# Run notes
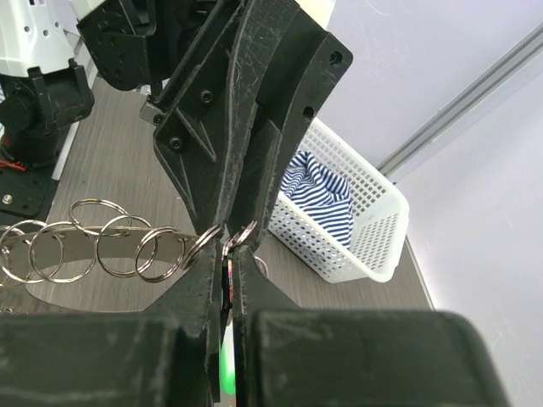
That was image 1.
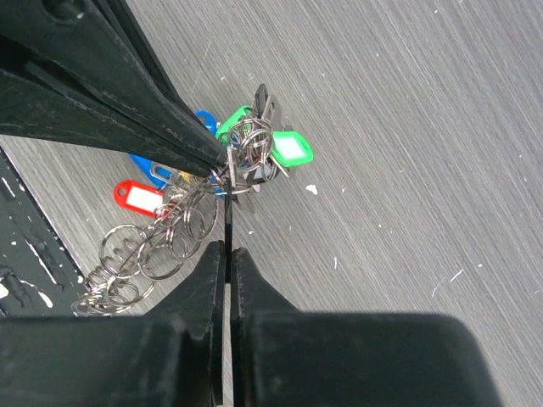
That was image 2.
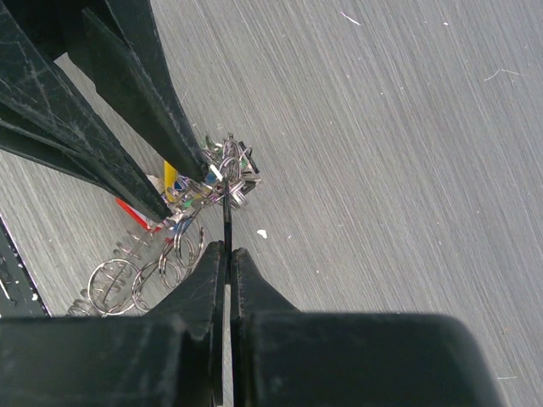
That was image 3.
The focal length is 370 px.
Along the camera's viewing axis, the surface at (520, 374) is 17.7 in out.
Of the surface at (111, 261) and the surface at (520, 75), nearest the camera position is the surface at (111, 261).
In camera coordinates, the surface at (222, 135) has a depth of 13.2 in.
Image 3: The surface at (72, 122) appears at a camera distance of 4.1 in.
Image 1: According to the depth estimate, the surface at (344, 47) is 7.6 in from the camera.
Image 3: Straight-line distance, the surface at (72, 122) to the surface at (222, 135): 9.2 in.
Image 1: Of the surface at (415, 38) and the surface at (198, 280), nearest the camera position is the surface at (198, 280).
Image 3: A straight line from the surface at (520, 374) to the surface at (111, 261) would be 18.6 in long.
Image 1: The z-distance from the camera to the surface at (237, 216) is 6.4 in.
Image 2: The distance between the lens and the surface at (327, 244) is 12.3 in.
